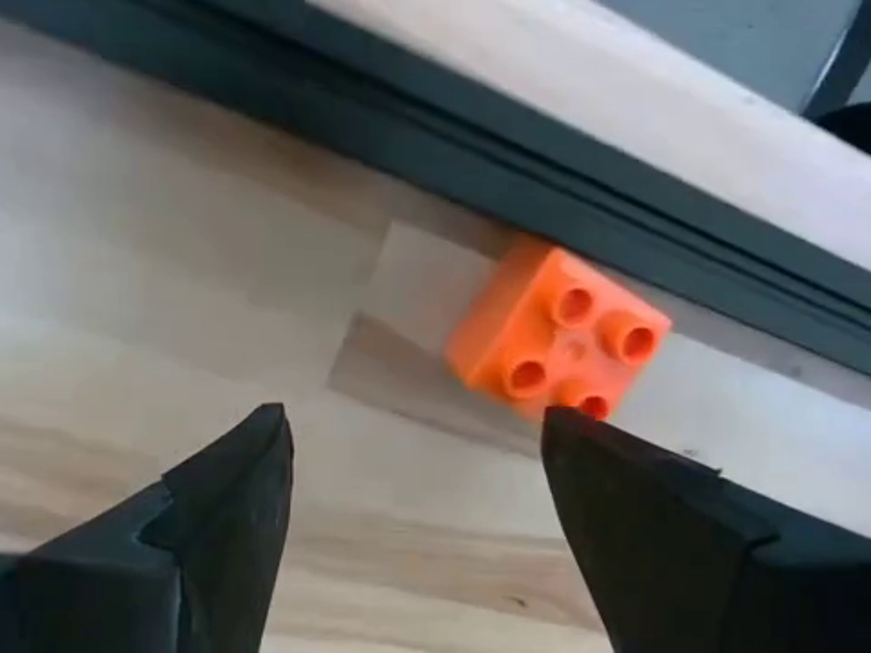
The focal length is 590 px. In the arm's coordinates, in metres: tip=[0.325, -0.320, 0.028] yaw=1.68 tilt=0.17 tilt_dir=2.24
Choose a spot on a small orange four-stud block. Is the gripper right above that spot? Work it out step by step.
Small orange four-stud block: at (561, 336)
Spot straight below the gripper: (399, 375)
Gap right in the image ≈ 0.030 m
Gap up in the image ≈ 0.015 m
Image right, in the arm's axes = (cos(yaw), sin(yaw)) = (cos(1.68), sin(1.68)) = (-0.109, 0.994)
Image up, in the arm's axes = (-sin(yaw), cos(yaw)) = (-0.994, -0.109)
Move = gap right × image right + gap up × image up = 0.030 × (-0.109, 0.994) + 0.015 × (-0.994, -0.109) = (-0.018, 0.028) m
Goal = tip + move = (0.325, -0.320) + (-0.018, 0.028) = (0.307, -0.292) m
Length of the move = √((-0.018)² + 0.028²) = 0.033 m
Lined up (within 0.02 m)? 0.033 ≥ 0.02, so no
